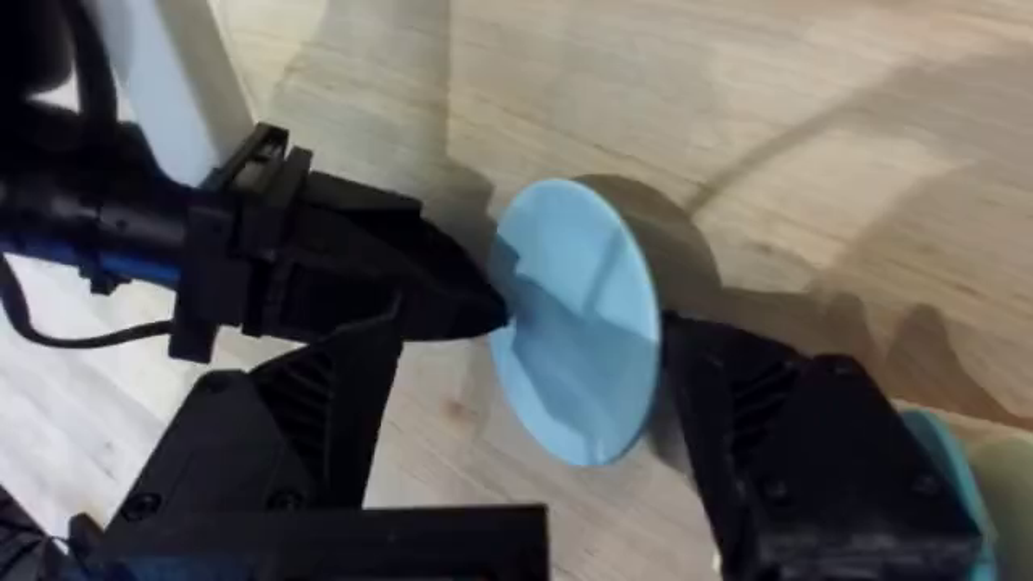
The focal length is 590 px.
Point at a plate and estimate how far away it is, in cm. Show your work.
Location: (575, 338)
Endpoints: (573, 181), (578, 463)
Size in pixels = √((578 - 573)² + (463 - 181)²) = 282 px
Real size ≈ 11.3 cm
Distance from the camera = focal length × real size / size in pixels = 590 × 11.3 / 282 = 23.6 cm
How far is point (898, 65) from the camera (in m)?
0.195
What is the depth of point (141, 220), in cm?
20.9
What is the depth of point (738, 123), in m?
0.222
